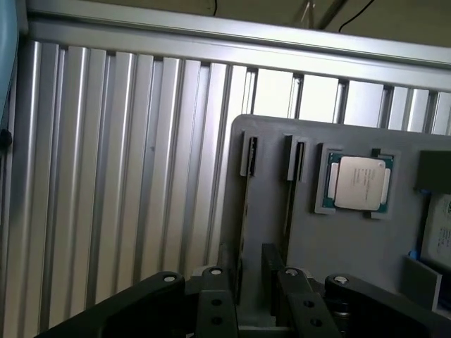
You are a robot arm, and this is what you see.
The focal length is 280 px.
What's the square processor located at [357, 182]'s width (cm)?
5 centimeters

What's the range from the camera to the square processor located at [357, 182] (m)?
0.22 meters

